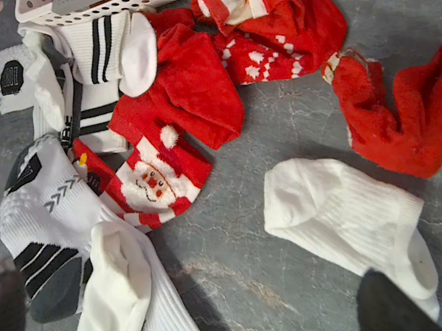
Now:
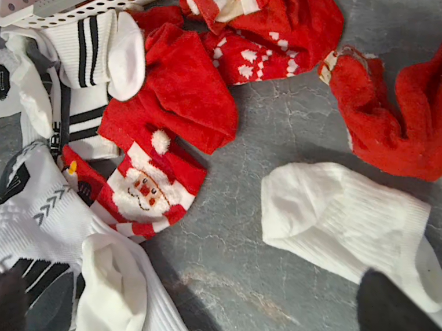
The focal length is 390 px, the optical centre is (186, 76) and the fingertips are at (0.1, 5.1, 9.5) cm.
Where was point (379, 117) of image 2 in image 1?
[377, 113]
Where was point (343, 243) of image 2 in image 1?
[340, 234]
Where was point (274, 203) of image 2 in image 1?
[277, 195]
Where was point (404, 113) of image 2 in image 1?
[400, 110]
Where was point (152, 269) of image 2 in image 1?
[157, 257]
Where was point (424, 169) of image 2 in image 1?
[418, 165]
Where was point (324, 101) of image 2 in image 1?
[326, 102]
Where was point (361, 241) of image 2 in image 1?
[358, 232]
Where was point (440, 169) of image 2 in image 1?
[433, 167]
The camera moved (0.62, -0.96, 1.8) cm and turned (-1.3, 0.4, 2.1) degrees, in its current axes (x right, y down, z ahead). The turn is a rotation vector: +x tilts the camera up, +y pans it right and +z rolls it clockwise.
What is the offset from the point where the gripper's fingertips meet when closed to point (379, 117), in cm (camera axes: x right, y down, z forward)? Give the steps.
In image 1: (377, 113)
Lens distortion: small
With the camera's turn undone = (377, 113) rotated by (1.3, -0.4, -2.1) degrees = (374, 97)
Disparity in y = 97 − 117 = -20 px
Pixels from centre = 97 − 76 = 21 px
Depth = (focal length × move down − pixels from centre × move ahead) ÷ disparity = (390 × (-0.96) − 21 × 1.8) ÷ (-20) = (-374.4 − 37.8) ÷ (-20) = -412.2 ÷ (-20) = 20.6 cm
Right of the camera ≈ 10.2 cm
Down from the camera ≈ 2.0 cm
Offset = (right, down, depth) − fingertips = (10.2, 2.0, 20.6) − (0.1, 5.1, 9.5) = (10.1, -3.1, 11.1) cm
Is that point where the fingertips would close? no
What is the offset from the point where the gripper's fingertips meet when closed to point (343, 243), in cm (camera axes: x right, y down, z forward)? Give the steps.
In image 1: (340, 234)
Lens distortion: small
With the camera's turn undone = (340, 234) rotated by (1.3, -0.4, -2.1) degrees = (341, 218)
Disparity in y = 218 − 243 = -25 px
Pixels from centre = 218 − 76 = 142 px
Depth = (focal length × move down − pixels from centre × move ahead) ÷ disparity = (390 × (-0.96) − 142 × 1.8) ÷ (-25) = (-374.4 − 255.6) ÷ (-25) = -630 ÷ (-25) = 25.2 cm
Right of the camera ≈ 10.1 cm
Down from the camera ≈ 10.1 cm
Offset = (right, down, depth) − fingertips = (10.1, 10.1, 25.2) − (0.1, 5.1, 9.5) = (10.0, 5.0, 15.7) cm
Is that point where the fingertips would close? no
